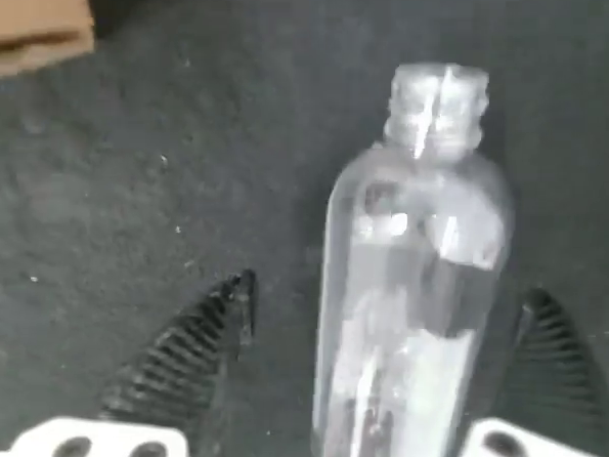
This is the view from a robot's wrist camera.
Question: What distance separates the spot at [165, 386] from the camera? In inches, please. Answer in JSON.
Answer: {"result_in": 3.7}

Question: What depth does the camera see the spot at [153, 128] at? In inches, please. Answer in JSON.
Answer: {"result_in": 4.7}

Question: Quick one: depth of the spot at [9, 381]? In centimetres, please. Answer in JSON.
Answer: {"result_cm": 16.3}

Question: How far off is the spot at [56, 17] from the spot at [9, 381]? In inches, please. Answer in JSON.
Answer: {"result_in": 5.1}

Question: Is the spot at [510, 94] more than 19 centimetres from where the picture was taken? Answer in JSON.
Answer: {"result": false}

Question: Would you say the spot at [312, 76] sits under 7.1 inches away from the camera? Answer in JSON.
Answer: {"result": true}

